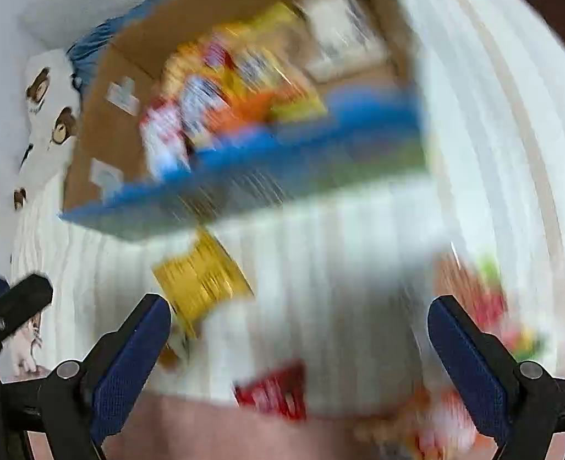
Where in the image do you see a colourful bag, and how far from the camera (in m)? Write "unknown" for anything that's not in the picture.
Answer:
(493, 309), 0.18 m
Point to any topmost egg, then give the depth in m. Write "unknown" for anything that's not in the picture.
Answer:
unknown
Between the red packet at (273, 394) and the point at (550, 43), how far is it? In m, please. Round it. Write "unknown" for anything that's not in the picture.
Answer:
0.40 m.
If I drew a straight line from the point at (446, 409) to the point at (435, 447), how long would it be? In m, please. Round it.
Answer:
0.03 m.
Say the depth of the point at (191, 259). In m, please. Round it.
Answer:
0.31 m.
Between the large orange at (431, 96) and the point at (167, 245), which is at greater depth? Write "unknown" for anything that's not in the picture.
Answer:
unknown
